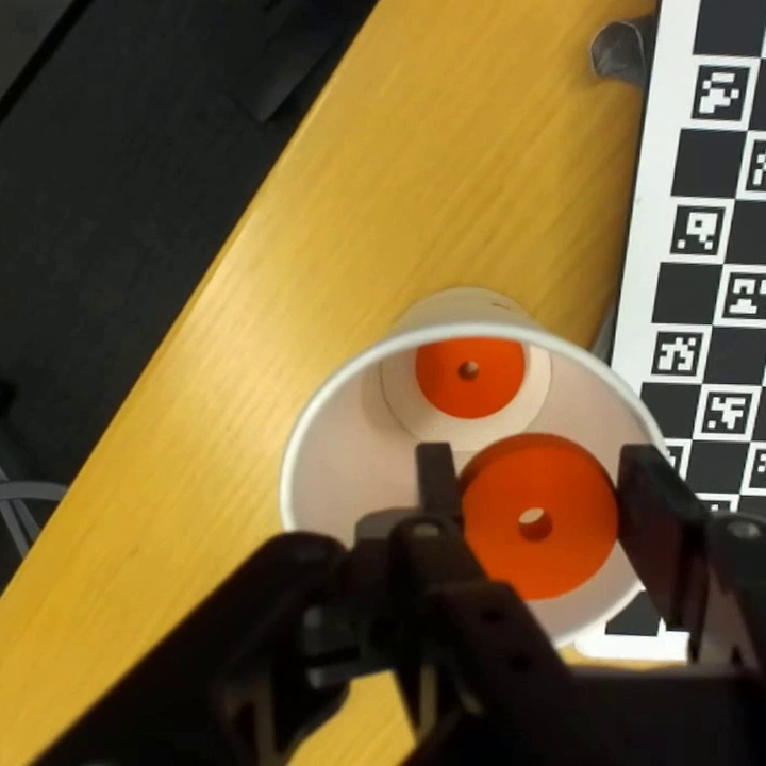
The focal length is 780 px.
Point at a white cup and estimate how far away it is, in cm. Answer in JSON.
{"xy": [349, 477], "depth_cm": 22.1}
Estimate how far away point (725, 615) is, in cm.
10.7
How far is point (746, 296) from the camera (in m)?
0.249
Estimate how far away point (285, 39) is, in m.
1.125
